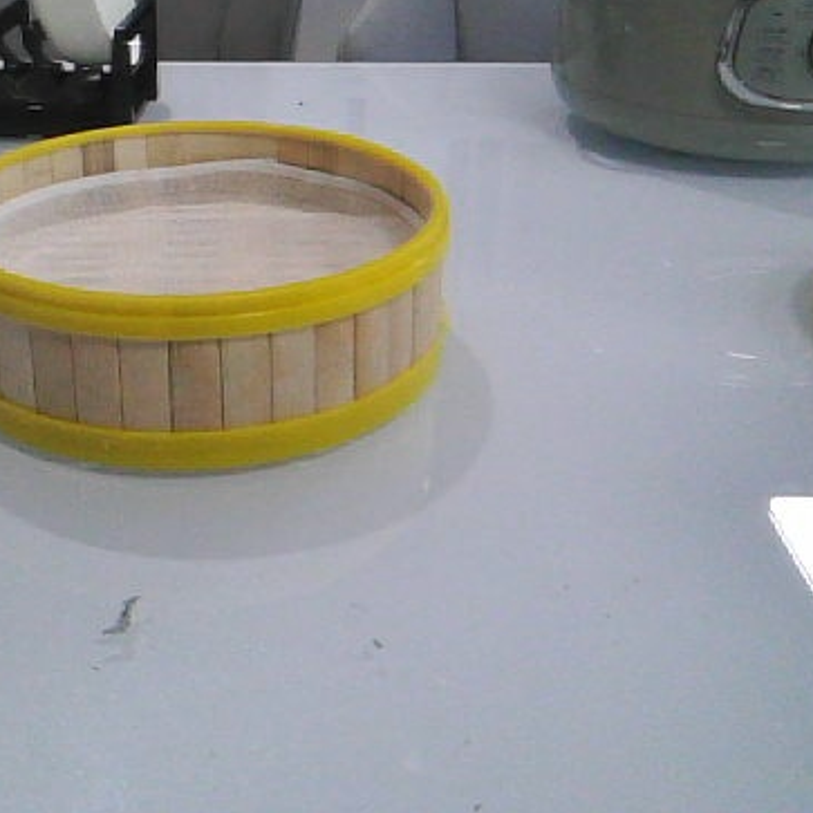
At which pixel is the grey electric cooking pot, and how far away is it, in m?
(764, 57), 0.636 m
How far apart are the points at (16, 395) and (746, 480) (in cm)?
26.9
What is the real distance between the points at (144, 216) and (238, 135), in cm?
6.6
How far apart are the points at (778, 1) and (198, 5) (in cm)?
102.8
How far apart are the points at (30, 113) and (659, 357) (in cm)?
45.5
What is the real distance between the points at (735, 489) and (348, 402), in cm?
14.1
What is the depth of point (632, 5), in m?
0.680
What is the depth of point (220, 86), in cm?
91.4
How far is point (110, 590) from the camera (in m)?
0.350
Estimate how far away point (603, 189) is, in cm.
68.3
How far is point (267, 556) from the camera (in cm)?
36.4
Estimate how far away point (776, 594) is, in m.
0.344
